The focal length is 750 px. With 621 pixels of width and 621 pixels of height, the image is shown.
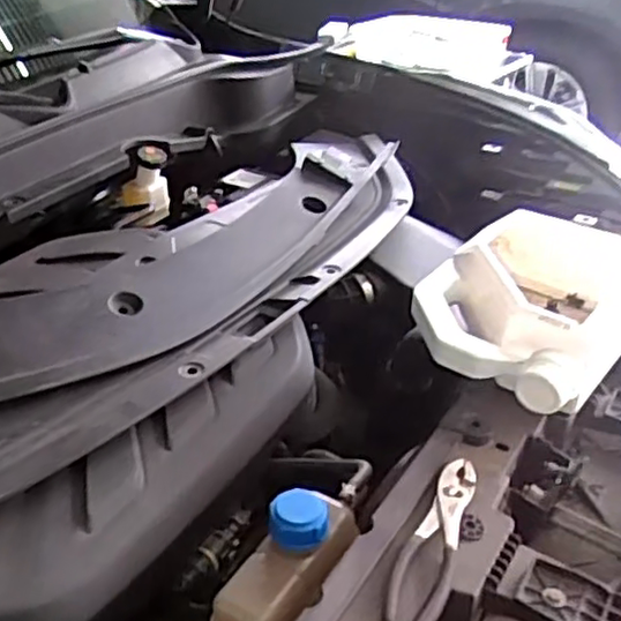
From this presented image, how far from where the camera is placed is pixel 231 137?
1400 mm

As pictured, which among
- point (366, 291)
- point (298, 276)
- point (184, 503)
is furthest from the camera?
point (366, 291)

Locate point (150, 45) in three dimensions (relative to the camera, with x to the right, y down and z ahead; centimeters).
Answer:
(-31.5, -52.2, 143.2)

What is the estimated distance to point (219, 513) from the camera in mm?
822

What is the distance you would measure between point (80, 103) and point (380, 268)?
585 mm

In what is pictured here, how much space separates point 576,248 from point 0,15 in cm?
136.4

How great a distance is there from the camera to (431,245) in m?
1.17

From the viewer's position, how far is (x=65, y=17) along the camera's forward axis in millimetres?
1648

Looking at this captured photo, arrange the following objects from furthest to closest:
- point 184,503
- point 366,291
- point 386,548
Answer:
point 366,291 → point 184,503 → point 386,548

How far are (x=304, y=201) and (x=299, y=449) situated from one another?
37.4cm

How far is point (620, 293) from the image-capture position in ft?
3.25

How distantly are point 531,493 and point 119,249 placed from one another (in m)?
0.60

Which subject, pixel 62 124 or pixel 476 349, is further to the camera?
pixel 62 124

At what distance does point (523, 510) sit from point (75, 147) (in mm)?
860

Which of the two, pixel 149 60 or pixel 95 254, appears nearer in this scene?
pixel 95 254

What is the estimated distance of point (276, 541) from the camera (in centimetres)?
70.1

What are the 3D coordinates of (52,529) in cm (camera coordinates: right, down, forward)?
(-23.6, 20.0, 66.0)

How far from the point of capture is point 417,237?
1.16 meters

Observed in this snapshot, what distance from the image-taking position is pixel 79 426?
704mm

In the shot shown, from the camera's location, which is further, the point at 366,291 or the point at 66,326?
the point at 366,291

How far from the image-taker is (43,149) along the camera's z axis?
3.735 ft

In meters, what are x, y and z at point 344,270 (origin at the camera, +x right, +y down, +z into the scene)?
(0.042, -0.053, 0.994)

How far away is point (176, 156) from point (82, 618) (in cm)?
84.3
